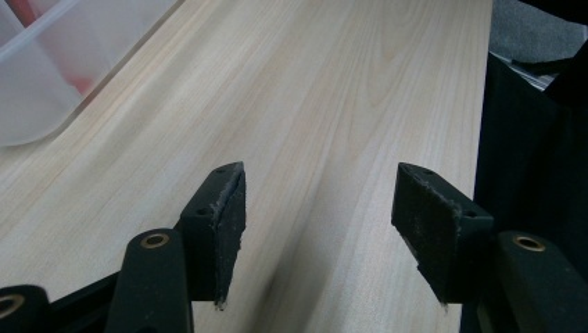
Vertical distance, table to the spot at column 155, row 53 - 0.0 cm
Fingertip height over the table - 3.4 cm
